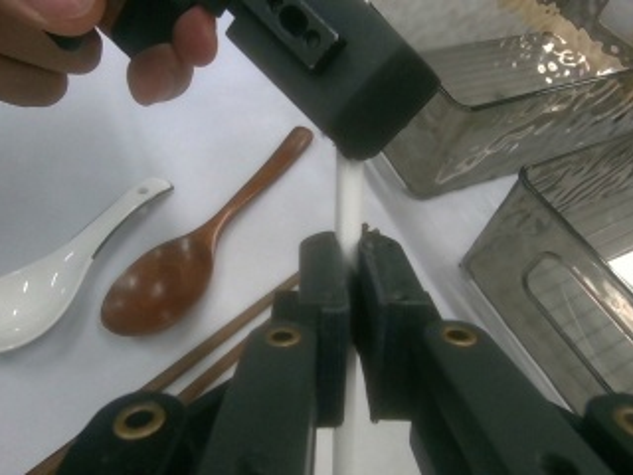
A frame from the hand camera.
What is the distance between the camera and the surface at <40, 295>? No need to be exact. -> Approx. 208 millimetres.
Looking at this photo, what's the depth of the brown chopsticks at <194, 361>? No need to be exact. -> Approx. 204 millimetres.
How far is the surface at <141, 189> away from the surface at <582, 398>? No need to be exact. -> Approx. 259 millimetres.
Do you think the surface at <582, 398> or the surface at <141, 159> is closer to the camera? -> The surface at <582, 398>.
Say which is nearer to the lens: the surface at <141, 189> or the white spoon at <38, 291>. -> The white spoon at <38, 291>.
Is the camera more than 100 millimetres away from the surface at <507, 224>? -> Yes.
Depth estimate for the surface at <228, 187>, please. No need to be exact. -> Approx. 271 millimetres.
